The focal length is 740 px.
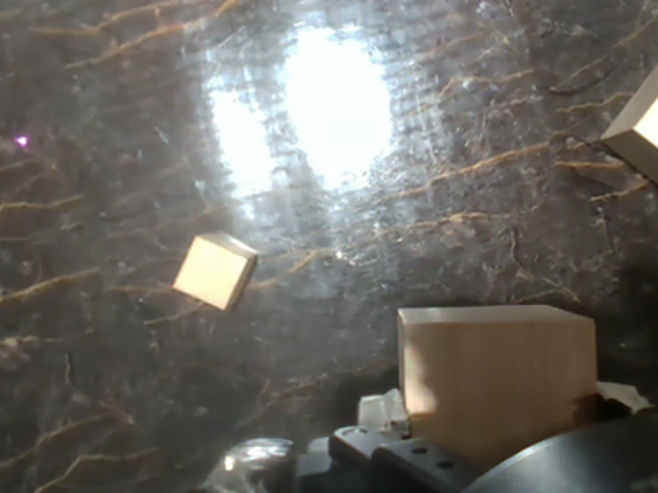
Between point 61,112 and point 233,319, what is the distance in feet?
0.48

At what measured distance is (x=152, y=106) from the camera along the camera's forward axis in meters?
0.41

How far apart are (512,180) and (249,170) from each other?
14.5 centimetres

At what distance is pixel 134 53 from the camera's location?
1.357ft

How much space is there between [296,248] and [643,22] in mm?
226

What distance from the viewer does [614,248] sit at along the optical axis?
0.41 meters

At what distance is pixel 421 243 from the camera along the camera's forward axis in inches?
16.25

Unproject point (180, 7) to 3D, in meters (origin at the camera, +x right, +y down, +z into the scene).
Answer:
(-0.081, -0.131, 0.411)

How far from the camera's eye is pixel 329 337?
41.9 cm

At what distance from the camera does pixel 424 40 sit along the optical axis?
0.41m

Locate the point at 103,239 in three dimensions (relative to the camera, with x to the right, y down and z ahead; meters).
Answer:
(-0.125, -0.004, 0.422)

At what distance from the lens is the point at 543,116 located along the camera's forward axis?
0.41 metres

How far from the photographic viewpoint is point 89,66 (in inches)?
16.35

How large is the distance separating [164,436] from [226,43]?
0.727 ft

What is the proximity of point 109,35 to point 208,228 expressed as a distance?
118 mm

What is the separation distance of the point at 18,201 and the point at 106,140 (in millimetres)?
59

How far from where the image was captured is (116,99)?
1.365 ft

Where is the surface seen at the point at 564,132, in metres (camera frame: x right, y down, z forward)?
(0.130, -0.063, 0.405)
